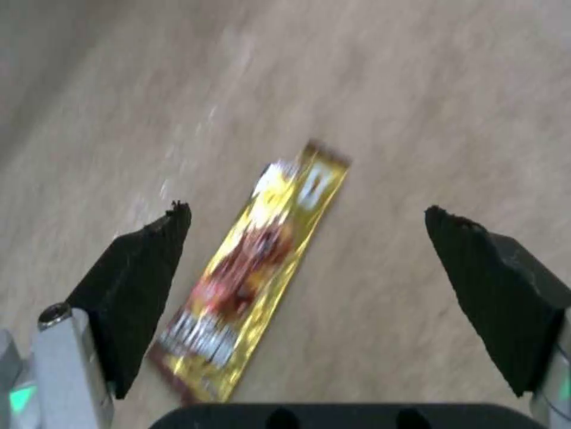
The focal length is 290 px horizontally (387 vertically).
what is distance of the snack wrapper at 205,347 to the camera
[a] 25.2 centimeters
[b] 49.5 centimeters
a
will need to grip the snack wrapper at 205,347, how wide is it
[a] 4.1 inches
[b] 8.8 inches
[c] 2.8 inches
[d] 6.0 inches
c
